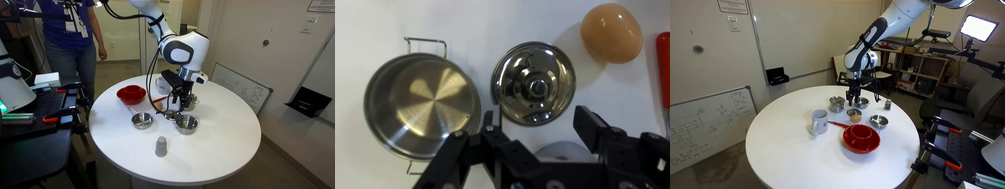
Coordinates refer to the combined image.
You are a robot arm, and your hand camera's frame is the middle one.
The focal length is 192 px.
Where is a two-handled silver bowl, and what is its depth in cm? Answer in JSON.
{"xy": [426, 99], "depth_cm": 19.3}
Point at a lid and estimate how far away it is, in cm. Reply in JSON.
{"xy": [533, 83], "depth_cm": 17.3}
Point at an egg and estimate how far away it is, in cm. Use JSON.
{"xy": [612, 34], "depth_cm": 16.7}
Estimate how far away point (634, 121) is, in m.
0.225
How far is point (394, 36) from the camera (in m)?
0.186
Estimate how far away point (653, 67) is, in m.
0.212
